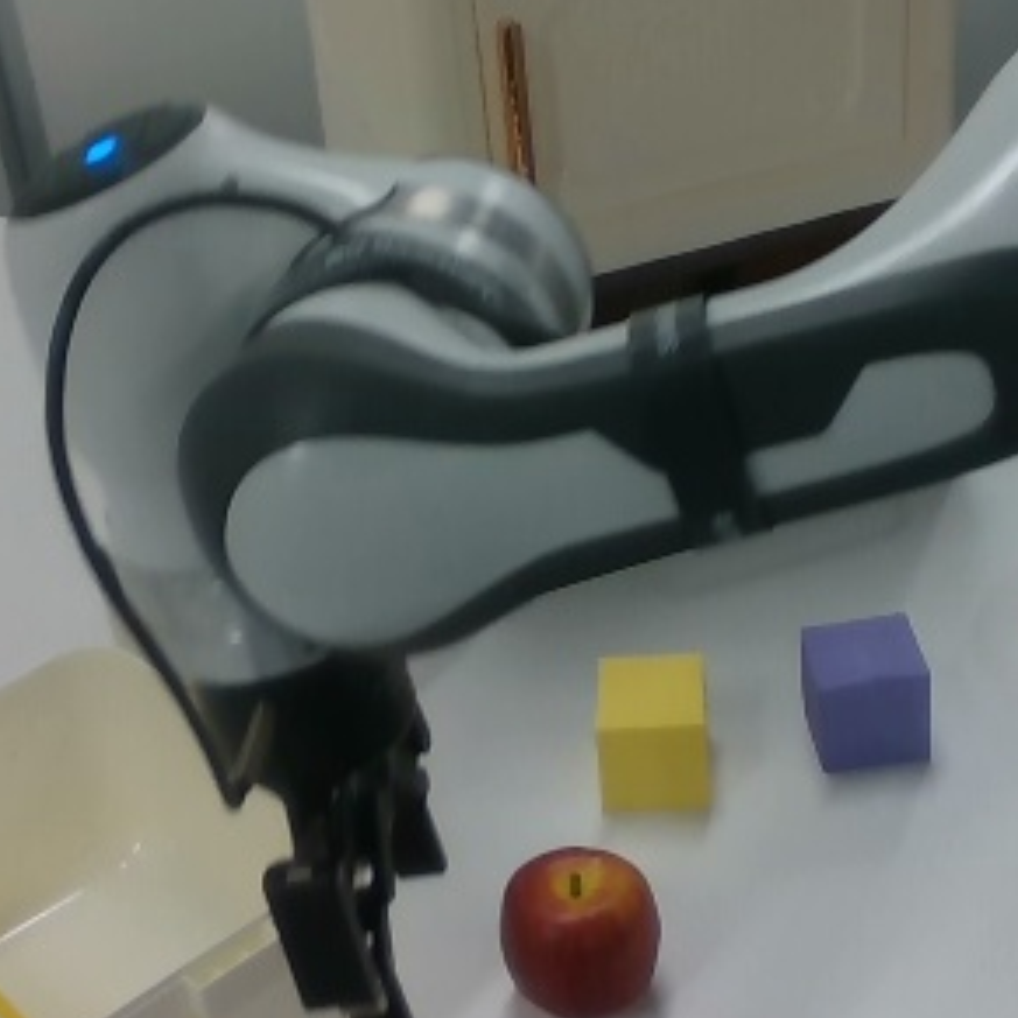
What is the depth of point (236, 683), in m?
0.738
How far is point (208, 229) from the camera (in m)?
0.645
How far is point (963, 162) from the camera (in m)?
0.563
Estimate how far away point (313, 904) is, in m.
0.734
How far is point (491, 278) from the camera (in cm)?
62.4
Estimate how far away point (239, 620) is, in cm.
70.1
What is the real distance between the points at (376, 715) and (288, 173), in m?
0.202
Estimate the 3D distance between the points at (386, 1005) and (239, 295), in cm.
28.2
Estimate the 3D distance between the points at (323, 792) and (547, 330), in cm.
20.7
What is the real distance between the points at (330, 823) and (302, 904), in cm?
3.2
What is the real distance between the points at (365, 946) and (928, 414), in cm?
31.7
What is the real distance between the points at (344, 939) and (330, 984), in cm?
2.5
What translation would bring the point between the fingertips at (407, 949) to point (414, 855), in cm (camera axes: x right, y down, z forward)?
0.1, -3.2, 3.2
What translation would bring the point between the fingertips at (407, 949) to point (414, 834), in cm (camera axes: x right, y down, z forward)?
0.1, -4.1, 2.5
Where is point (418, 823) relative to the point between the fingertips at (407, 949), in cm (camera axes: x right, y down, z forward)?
0.3, -4.6, 2.2
